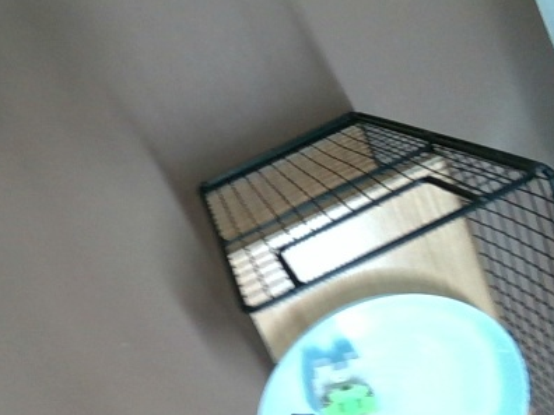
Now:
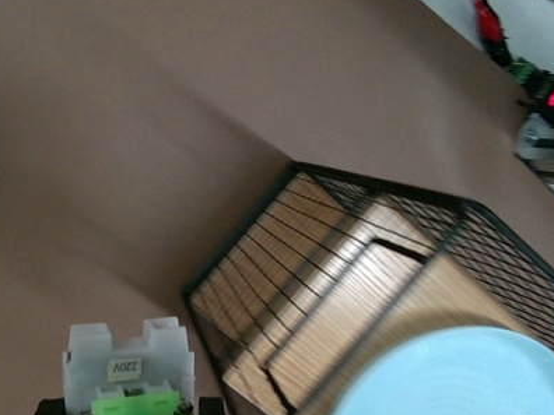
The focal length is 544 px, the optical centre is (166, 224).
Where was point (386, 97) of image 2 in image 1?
[464, 90]
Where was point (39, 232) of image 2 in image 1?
[95, 72]
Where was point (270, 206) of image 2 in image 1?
[319, 142]
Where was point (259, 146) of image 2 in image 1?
[331, 82]
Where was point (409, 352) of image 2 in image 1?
[398, 304]
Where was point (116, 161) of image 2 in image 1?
[196, 36]
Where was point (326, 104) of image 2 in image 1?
[409, 71]
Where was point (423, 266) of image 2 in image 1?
[472, 205]
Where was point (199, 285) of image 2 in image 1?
[220, 187]
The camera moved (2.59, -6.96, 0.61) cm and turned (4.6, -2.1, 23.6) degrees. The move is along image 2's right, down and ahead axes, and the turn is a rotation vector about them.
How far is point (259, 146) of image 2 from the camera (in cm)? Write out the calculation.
In image 1: (331, 82)
Lens distortion: small
Corrected for the turn = (331, 82) rotated by (-4.6, 2.1, -23.6) degrees = (287, 68)
Parallax in y = 68 - 146 = -78 px
Pixels from centre = 68 - 224 = -156 px
Depth = (focal length × move down - pixels from centre × move ahead) / parallax = (544 × (-6.96) - (-156) × 0.61) / (-78) = (-3786.24 - (-95.16)) / (-78) = -3691.08 / (-78) = 47.3 cm
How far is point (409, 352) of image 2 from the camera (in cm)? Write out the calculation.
In image 1: (398, 304)
Lens distortion: small
Corrected for the turn = (398, 304) rotated by (-4.6, 2.1, -23.6) degrees = (445, 243)
Parallax in y = 243 - 352 = -109 px
Pixels from centre = 243 - 224 = 19 px
Depth = (focal length × move down - pixels from centre × move ahead) / parallax = (544 × (-6.96) - 19 × 0.61) / (-109) = (-3786.24 - 11.59) / (-109) = -3797.83 / (-109) = 34.8 cm
